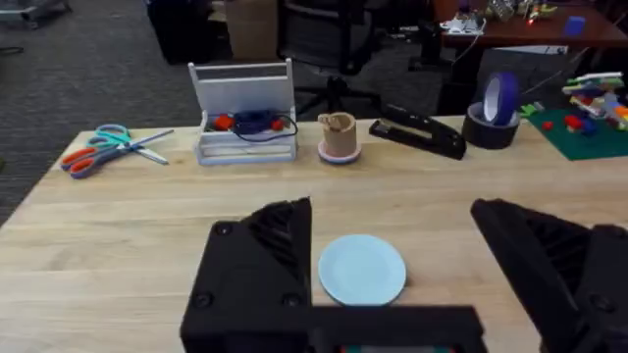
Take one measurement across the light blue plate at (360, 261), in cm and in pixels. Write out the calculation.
Physical size ≈ 11.5 cm
Opposite edges: (318, 270), (405, 270)
Size in the image = 405 - 318 = 87 px
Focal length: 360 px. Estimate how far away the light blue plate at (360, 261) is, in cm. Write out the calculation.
Depth = focal length · physical size / size in the image = 360 · 11.5 / 87 = 47.6 cm
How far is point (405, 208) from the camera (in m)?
0.564
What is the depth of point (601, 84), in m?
0.645
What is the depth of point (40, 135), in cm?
244.9
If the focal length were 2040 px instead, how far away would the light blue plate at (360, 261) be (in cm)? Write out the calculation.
Depth = focal length · physical size / size in the image = 2040 · 11.5 / 87 = 269.7 cm
